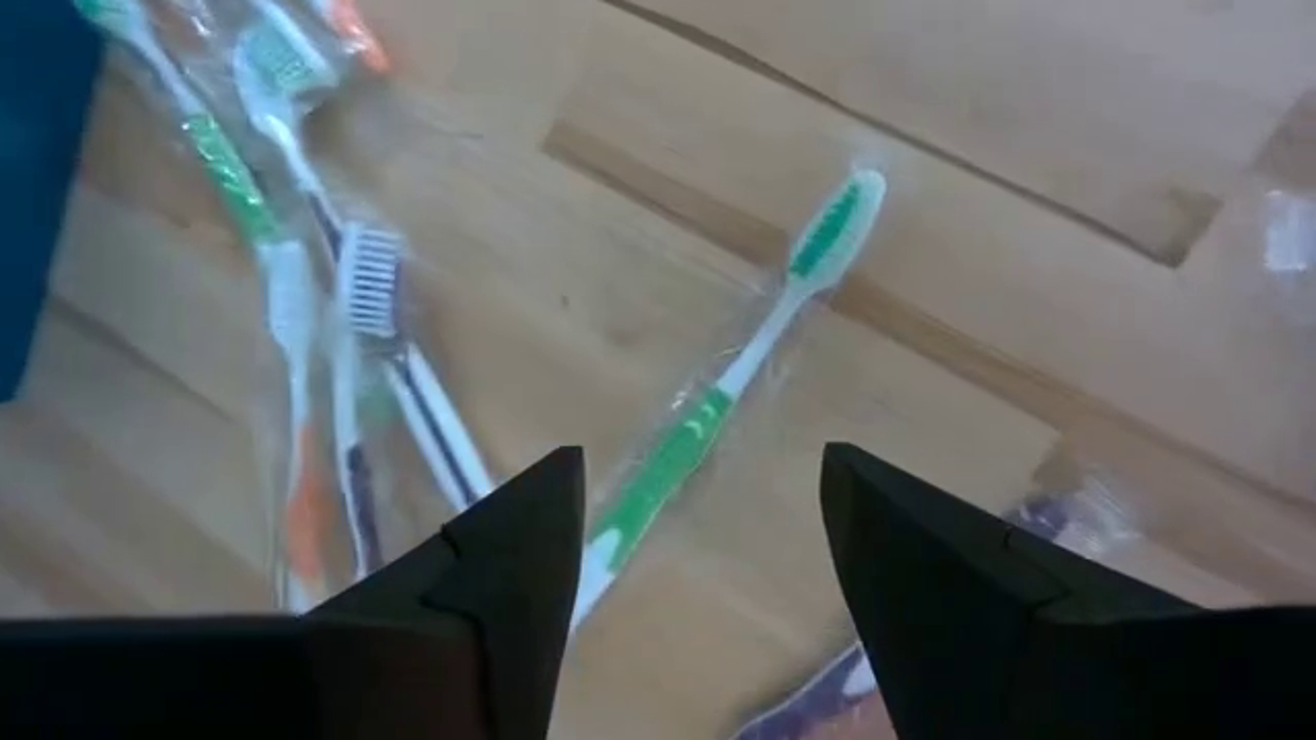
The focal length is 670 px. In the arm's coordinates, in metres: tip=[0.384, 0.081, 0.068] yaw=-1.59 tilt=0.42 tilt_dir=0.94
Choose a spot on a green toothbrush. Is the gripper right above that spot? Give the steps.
Green toothbrush: pixel (730, 401)
Spot straight below the gripper: (789, 403)
Gap right in the image ≈ -0.015 m
Gap up in the image ≈ 0.000 m
Image right, in the arm's axes = (cos(yaw), sin(yaw)) = (cos(-1.59), sin(-1.59)) = (-0.019, -1.000)
Image up, in the arm's axes = (-sin(yaw), cos(yaw)) = (1.000, -0.019)
Move = gap right × image right + gap up × image up = -0.015 × (-0.019, -1.000) + 0.000 × (1.000, -0.019) = (0.000, 0.015) m
Goal = tip + move = (0.384, 0.081) + (0.000, 0.015) = (0.384, 0.096) m
Distance to move = √(0.000² + 0.015²) = 0.015 m
Lined up (within 0.02 m)? 0.015 < 0.02, so yes
